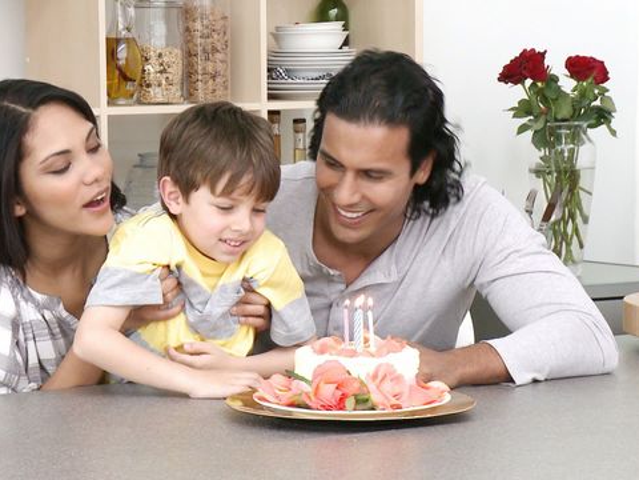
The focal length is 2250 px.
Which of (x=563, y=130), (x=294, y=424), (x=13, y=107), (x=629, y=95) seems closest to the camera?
(x=294, y=424)

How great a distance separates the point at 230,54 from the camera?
202 inches

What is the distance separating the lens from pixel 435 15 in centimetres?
576

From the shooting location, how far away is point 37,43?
486cm

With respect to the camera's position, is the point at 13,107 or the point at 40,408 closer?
the point at 40,408

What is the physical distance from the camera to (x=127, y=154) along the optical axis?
16.8 ft

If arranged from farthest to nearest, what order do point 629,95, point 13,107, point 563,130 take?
point 629,95 → point 563,130 → point 13,107

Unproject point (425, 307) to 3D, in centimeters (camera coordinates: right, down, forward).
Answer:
(17, 11, 359)

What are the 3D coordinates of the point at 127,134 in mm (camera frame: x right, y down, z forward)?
(-440, -242, 5148)

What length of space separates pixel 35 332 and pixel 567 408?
0.90 m

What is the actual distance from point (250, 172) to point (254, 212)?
84 mm

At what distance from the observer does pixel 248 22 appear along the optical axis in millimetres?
5022

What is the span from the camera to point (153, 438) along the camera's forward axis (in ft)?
8.20

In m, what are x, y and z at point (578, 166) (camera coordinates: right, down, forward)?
(0.62, -0.18, 5.35)

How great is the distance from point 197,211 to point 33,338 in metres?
0.44

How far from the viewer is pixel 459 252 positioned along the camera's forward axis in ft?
11.6

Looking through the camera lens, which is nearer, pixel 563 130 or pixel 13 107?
pixel 13 107

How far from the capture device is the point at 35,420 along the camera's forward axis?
267 centimetres

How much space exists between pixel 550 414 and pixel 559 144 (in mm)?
2662

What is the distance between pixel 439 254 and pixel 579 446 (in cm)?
113

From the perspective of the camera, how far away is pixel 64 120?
131 inches

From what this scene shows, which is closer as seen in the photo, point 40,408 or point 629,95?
point 40,408

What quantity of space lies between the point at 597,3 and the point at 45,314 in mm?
3170
